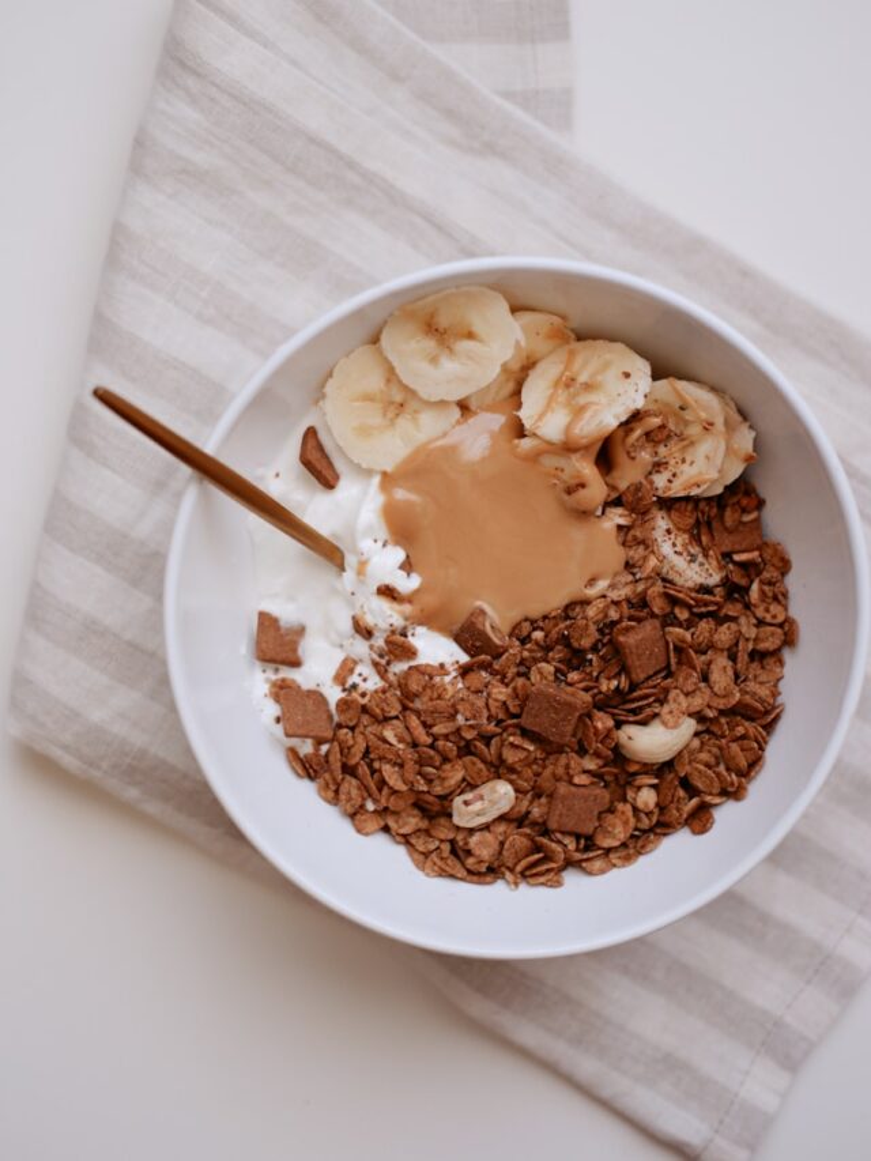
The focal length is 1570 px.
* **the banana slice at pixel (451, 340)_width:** 3.3 centimeters
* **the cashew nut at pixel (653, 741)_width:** 1.1 centimeters
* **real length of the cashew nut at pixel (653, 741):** 2.0 centimeters
